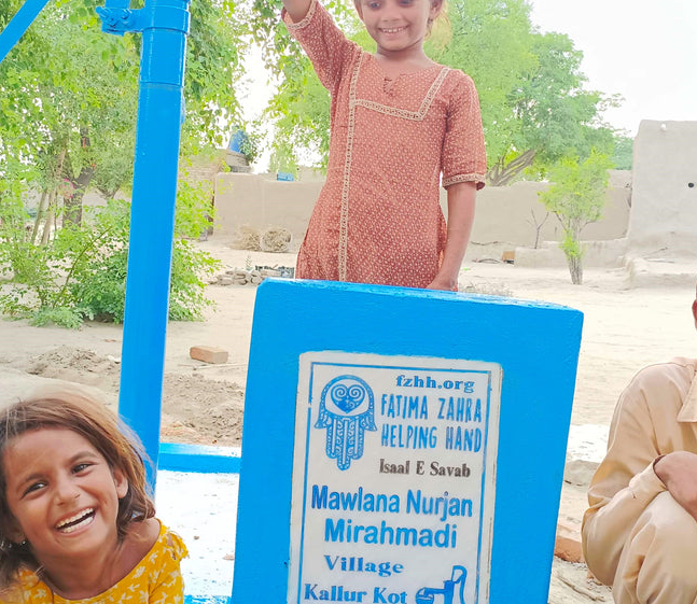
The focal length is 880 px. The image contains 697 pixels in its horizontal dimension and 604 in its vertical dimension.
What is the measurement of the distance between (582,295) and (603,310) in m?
1.93

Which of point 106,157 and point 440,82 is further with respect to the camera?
point 106,157

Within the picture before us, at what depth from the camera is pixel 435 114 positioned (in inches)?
84.3

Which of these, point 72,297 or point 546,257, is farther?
point 546,257

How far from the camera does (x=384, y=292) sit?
1.65 metres

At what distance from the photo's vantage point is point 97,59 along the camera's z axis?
28.0 ft

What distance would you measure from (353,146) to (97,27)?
3500mm

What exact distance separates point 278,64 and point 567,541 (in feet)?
14.3

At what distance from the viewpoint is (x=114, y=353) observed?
626 centimetres

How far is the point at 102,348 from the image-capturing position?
21.1 ft

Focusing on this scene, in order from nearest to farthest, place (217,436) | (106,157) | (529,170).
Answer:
(217,436)
(106,157)
(529,170)

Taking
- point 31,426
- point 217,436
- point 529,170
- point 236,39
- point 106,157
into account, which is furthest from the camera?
point 529,170

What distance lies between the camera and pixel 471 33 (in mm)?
20053

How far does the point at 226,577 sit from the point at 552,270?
620 inches

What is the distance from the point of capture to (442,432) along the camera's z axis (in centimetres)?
169

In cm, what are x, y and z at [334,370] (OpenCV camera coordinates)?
(-3, 13, 166)

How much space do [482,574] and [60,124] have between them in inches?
376

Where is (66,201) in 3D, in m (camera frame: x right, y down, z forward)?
(-3.95, -1.40, 12.03)

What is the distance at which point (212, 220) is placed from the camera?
7.82 m

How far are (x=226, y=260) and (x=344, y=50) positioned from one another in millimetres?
14180

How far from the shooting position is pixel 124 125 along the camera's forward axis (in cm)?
1043

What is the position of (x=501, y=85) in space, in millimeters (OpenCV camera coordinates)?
(3505, -4975, 20157)

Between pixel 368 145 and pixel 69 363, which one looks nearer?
pixel 368 145
